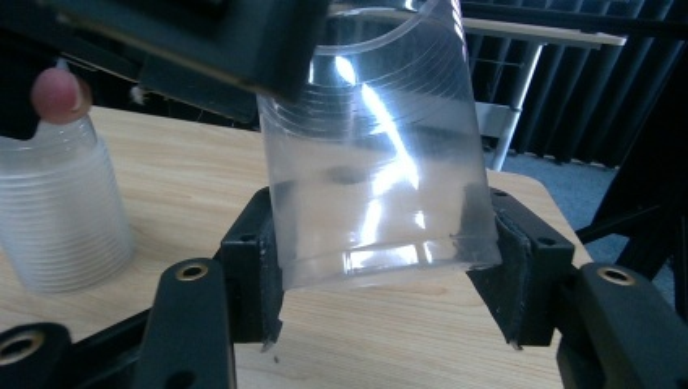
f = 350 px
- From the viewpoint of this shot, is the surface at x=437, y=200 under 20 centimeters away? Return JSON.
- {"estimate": true}
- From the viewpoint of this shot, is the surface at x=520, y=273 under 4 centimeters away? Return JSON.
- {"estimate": false}
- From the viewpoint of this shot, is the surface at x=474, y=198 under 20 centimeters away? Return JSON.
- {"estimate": true}
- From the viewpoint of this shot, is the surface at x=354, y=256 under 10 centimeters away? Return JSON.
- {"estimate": true}
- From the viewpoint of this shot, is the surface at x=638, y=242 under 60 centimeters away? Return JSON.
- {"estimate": false}
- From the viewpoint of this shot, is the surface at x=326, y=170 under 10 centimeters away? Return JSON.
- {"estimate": true}
